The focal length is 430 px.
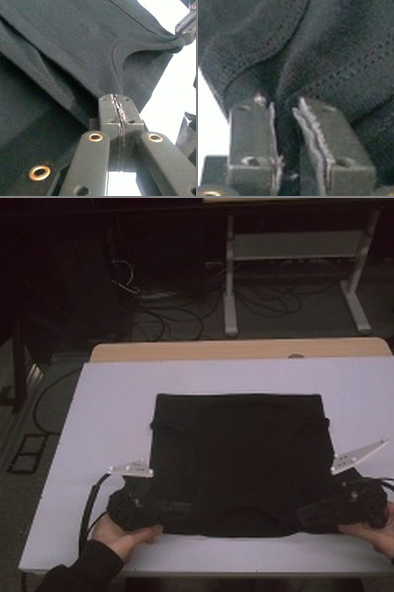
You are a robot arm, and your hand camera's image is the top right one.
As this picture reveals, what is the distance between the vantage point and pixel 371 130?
109mm

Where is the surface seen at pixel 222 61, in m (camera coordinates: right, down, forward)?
(-0.028, -0.014, 0.160)

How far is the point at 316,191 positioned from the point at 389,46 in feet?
0.171

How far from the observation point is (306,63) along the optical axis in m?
0.132

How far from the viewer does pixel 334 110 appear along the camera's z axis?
0.321ft

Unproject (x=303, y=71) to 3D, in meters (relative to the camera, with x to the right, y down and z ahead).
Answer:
(0.002, -0.008, 0.131)

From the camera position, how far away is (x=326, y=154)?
79 mm

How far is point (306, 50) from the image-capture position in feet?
0.438

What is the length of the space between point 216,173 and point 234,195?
1.5 cm

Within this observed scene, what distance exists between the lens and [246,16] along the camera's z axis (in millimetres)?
172

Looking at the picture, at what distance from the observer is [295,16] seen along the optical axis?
0.497ft

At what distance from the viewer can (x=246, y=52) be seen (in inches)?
6.18

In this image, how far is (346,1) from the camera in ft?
0.445

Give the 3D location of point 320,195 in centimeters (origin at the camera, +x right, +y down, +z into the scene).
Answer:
(0.4, 1.8, 7.9)
